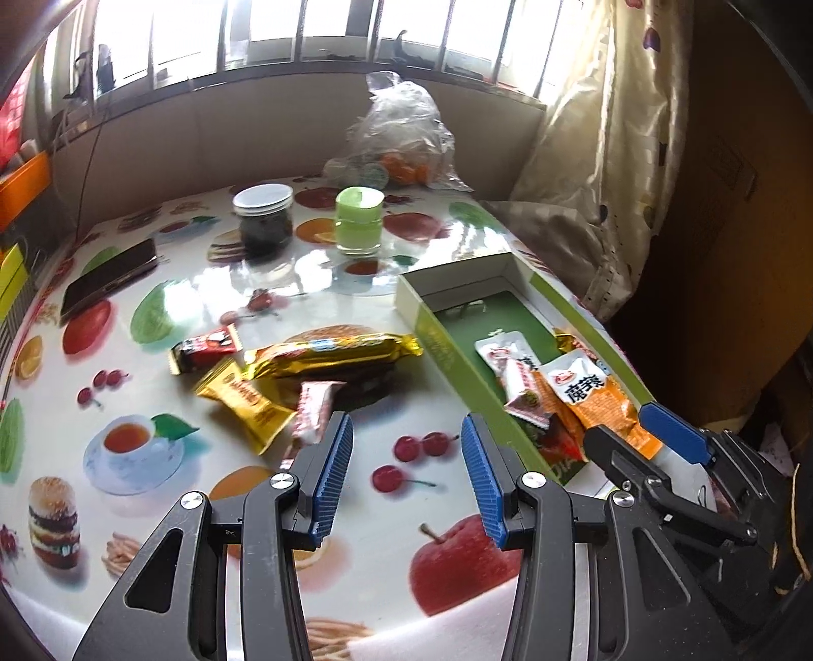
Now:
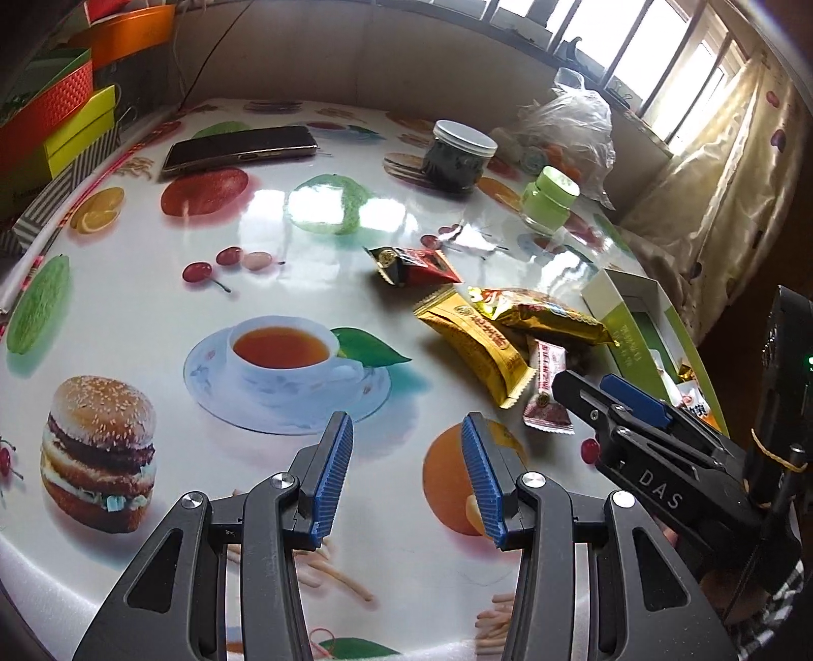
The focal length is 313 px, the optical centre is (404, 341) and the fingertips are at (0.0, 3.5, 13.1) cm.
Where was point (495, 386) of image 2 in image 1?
[251, 438]
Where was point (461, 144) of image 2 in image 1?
[253, 210]
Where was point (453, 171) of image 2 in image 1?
[263, 233]
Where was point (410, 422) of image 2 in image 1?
[196, 477]
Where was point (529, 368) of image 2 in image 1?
[293, 413]
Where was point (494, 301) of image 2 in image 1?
[258, 360]
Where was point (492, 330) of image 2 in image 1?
[247, 389]
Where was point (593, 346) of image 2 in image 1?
[395, 363]
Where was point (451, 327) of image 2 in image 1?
[215, 397]
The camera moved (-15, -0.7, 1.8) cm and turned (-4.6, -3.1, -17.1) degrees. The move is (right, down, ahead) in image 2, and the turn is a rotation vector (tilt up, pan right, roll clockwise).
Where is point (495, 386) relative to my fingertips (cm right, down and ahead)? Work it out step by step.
Match in image 1: (251, 438)
Lens distortion: too large to triangulate
Depth ≈ 16.7 cm
Right of the camera ≈ 5.1 cm
Down from the camera ≈ 2.5 cm
Offset = (right, down, depth) - fingertips = (5.1, 2.5, 16.7) - (0.0, 3.5, 13.1) = (5.1, -1.0, 3.6) cm
Would the fingertips close on that exact spot? no
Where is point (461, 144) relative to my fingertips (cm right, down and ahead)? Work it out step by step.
Match in image 1: (253, 210)
Lens distortion: too large to triangulate
Depth ≈ 25.8 cm
Right of the camera ≈ 5.5 cm
Down from the camera ≈ -19.3 cm
Offset = (right, down, depth) - fingertips = (5.5, -19.3, 25.8) - (0.0, 3.5, 13.1) = (5.5, -22.8, 12.7) cm
Would the fingertips close on that exact spot? no
